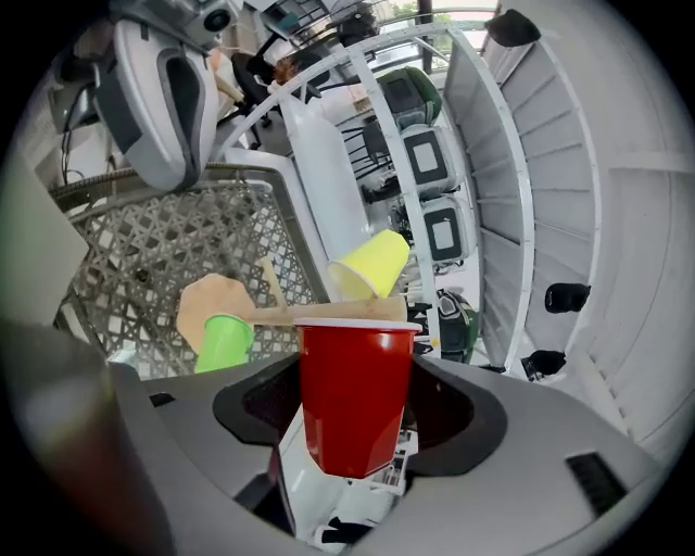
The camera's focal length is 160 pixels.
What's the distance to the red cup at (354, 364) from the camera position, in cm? 6.4 cm.
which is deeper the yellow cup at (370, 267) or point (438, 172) Point (438, 172).
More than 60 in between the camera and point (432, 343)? No.
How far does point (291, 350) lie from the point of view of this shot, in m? 0.424 m.
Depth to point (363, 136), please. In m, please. 1.587 m.
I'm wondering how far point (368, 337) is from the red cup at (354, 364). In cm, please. 1.3 cm.
